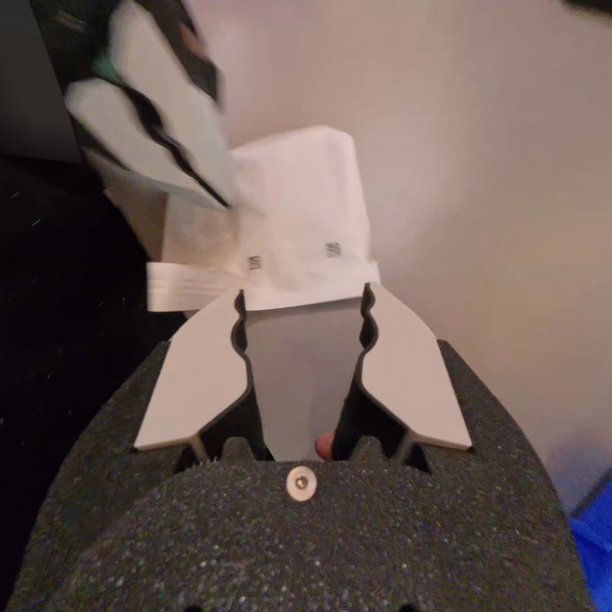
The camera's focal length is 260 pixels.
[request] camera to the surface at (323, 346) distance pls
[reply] It's about 0.187 m away.
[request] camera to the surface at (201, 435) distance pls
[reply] It's about 0.062 m away.
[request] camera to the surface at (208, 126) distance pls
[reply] It's about 0.137 m away.
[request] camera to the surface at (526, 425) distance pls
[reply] It's about 0.150 m away.
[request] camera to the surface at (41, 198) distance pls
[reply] It's about 0.221 m away.
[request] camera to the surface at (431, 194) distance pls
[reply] It's about 0.203 m away.
